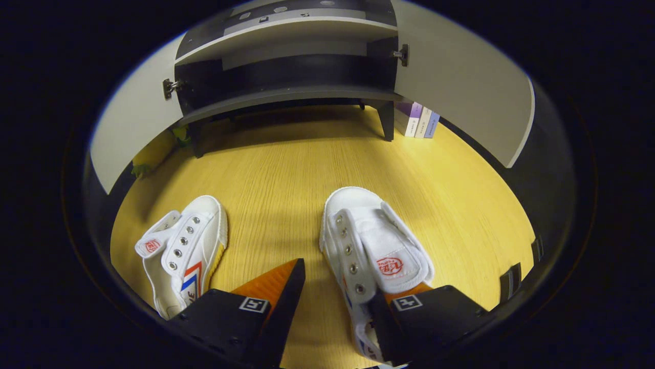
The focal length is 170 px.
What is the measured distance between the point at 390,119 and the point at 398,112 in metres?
0.105

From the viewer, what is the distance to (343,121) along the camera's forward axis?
413mm

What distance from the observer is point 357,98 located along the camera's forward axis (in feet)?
0.872

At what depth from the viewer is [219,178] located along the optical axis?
256 mm

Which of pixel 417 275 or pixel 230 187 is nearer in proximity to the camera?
pixel 417 275

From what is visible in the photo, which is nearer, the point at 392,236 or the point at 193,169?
the point at 392,236

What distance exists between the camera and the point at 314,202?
0.220 meters

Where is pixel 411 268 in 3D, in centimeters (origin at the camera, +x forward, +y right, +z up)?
(9.7, 6.3, -6.8)

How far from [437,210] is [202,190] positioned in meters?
0.399

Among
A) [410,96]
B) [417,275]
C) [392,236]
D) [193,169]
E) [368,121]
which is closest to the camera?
[417,275]

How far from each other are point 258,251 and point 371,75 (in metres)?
0.514

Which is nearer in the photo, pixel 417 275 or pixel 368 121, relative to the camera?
pixel 417 275

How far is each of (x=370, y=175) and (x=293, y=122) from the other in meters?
0.287

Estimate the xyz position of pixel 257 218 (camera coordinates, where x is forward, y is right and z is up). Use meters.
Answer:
(0.200, -0.095, -0.045)

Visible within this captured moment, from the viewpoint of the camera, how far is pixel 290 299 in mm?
88

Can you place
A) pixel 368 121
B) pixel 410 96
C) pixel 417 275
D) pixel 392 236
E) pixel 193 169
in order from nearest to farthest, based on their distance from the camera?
pixel 417 275, pixel 392 236, pixel 410 96, pixel 193 169, pixel 368 121

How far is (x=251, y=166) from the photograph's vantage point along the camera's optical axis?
0.913 ft

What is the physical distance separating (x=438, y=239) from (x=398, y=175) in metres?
0.136

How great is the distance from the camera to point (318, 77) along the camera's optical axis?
41.6 centimetres

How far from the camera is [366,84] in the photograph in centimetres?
31.1

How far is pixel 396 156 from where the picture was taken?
29.8 centimetres

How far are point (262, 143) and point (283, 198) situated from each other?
0.629 feet

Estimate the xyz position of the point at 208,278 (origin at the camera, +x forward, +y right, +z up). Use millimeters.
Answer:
(116, -136, -115)
